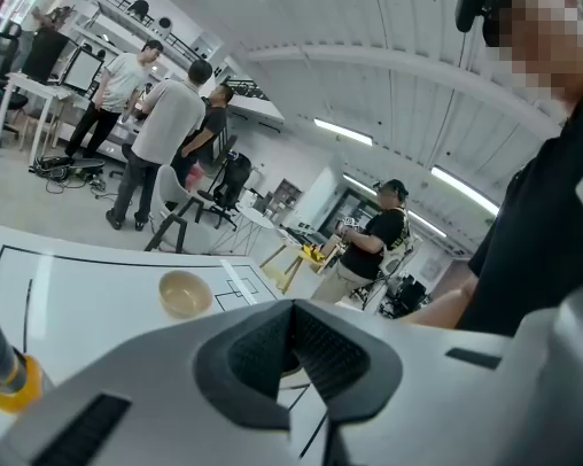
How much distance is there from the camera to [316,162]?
4473 millimetres

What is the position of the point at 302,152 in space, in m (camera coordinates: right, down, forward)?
(0.314, -2.306, 4.596)

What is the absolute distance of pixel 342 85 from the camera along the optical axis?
200.8 cm

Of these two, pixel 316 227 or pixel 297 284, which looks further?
pixel 316 227

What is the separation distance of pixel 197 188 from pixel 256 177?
7.099ft

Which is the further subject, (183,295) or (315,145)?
(315,145)

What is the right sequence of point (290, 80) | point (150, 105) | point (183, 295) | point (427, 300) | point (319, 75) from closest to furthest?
point (183, 295) < point (150, 105) < point (319, 75) < point (290, 80) < point (427, 300)

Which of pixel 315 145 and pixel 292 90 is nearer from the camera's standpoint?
pixel 292 90

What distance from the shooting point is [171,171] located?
1.018 m

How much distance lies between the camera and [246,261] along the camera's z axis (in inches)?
27.16

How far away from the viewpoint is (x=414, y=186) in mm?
3389

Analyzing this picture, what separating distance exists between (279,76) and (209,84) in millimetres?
2810

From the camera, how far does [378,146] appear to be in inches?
116.54

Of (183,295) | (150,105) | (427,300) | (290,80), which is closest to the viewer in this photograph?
(183,295)

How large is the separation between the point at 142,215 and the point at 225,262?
140.1 centimetres

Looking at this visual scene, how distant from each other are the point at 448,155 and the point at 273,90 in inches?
142.61

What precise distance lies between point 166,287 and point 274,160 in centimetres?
512.8

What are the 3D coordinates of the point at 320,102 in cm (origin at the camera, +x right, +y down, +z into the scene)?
(56.6, -247.4, 274.5)

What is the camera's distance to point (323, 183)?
15.475 ft

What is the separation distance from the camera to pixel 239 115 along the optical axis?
5341 millimetres

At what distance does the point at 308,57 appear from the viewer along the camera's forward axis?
1586 mm

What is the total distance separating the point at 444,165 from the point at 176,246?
3543 millimetres

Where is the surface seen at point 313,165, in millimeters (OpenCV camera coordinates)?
(620, -1843, 4505)
